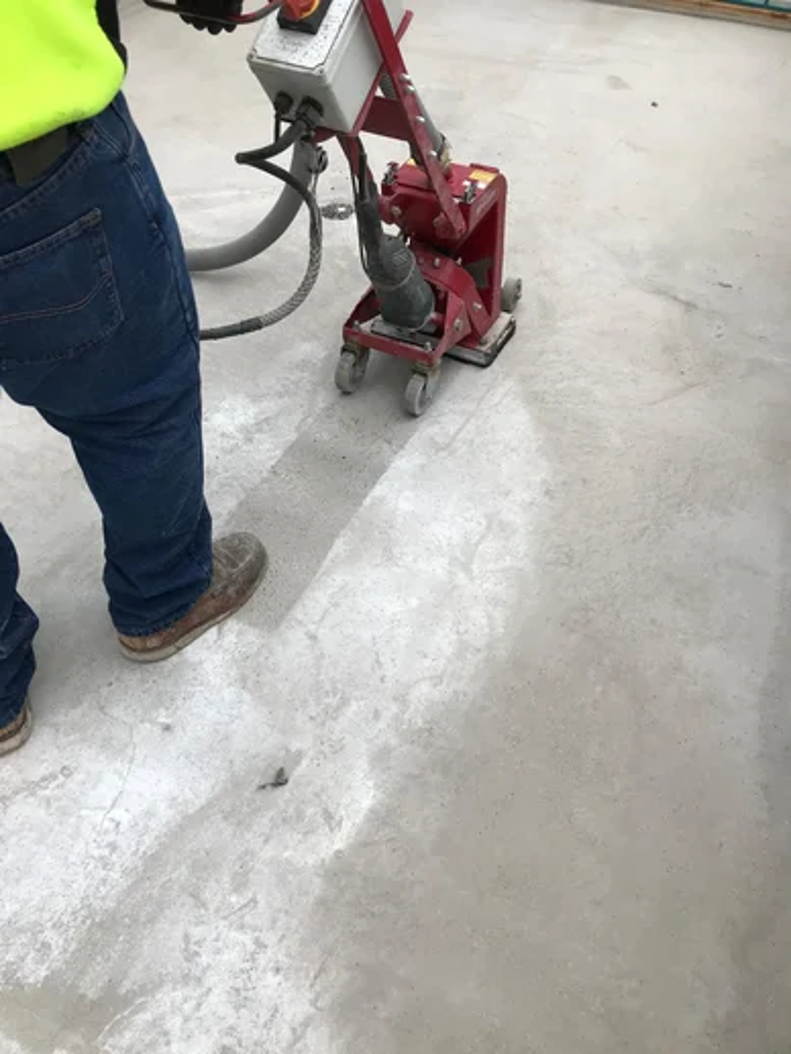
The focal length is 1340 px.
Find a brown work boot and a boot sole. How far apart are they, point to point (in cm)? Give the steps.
Brown work boot: at (211, 604), depth ≈ 207.0 cm
Boot sole: at (196, 630), depth ≈ 206.8 cm
Gap across the image ≈ 4.6 cm
Depth gap = 207.0 − 206.8 = 0.2 cm
Distance = √(gap across the image² + depth gap²) = √(4.6² + 0.2²) = 4.6 cm
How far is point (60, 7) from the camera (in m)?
1.382
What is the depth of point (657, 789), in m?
1.903
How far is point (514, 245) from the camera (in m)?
2.867
